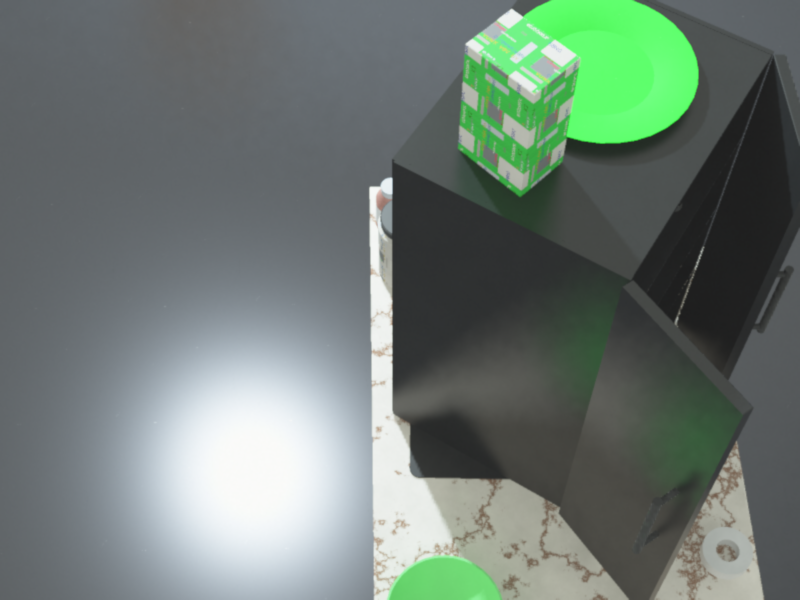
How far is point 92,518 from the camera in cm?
266.3

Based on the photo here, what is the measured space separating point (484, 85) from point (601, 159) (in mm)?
183

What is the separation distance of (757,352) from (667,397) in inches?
63.35

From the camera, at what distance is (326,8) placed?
3.412 m

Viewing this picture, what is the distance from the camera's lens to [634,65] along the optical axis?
4.786 ft

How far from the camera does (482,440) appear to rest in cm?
179.5

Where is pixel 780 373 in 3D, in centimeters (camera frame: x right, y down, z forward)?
(83.0, 16.0, 284.9)

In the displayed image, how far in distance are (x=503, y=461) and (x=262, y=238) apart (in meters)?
1.355

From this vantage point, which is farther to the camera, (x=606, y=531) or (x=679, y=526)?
(x=606, y=531)

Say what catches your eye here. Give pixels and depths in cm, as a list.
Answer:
- plate (621,67): 145.7 cm

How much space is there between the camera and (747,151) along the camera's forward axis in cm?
158.8

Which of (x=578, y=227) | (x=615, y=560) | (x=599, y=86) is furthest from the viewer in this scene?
(x=615, y=560)

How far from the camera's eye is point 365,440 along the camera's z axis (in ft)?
9.051

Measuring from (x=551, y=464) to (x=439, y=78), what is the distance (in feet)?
5.713

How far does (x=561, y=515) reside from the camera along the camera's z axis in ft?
5.927

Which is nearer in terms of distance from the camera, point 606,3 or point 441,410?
point 606,3

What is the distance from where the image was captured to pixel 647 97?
56.46 inches

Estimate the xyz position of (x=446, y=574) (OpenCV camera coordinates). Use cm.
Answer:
(6.2, 36.8, 175.0)
